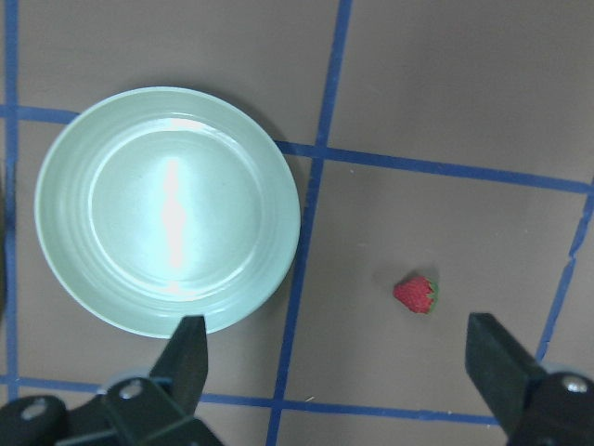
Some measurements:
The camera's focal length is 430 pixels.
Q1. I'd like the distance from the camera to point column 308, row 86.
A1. 336 millimeters

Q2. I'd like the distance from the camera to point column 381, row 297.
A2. 387 millimeters

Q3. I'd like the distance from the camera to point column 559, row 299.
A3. 398 millimeters

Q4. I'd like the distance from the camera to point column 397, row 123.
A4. 347 millimeters

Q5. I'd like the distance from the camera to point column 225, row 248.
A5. 358 millimeters

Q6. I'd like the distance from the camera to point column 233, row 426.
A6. 413 millimeters

